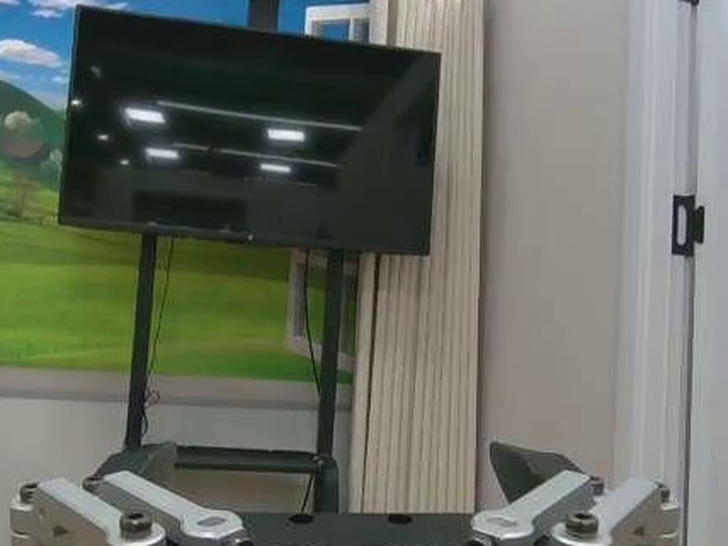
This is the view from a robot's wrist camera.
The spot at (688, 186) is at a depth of 145.4cm.
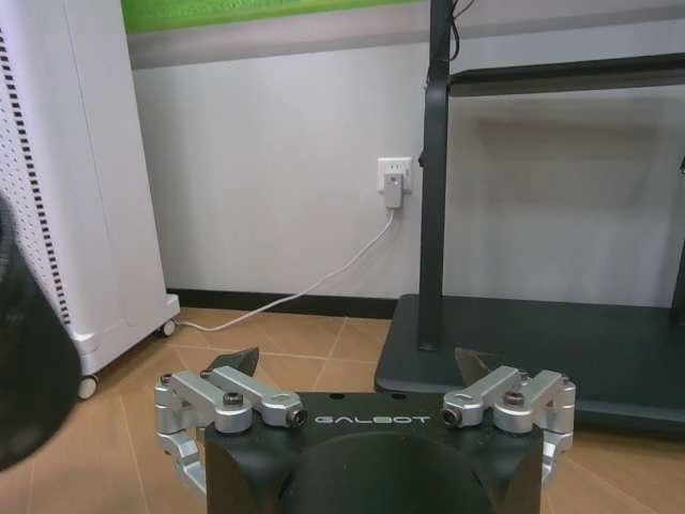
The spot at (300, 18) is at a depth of 100.4cm.
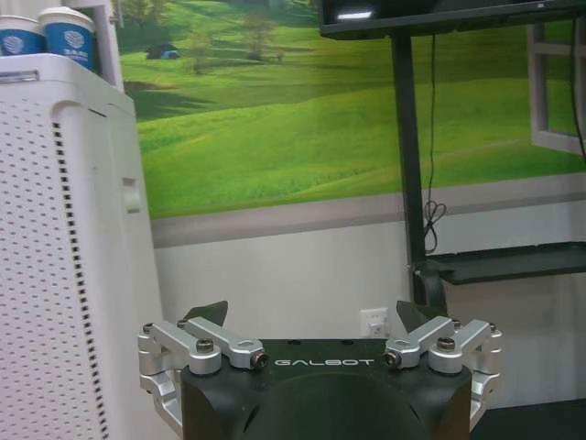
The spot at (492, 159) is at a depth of 107.4cm.
